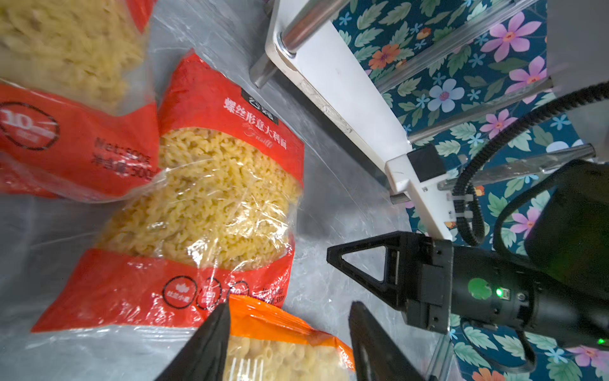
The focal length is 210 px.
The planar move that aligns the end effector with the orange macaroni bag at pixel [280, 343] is 0.9 centimetres left and 10.3 centimetres down.
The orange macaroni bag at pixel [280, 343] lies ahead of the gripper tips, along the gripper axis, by 4.9 centimetres.
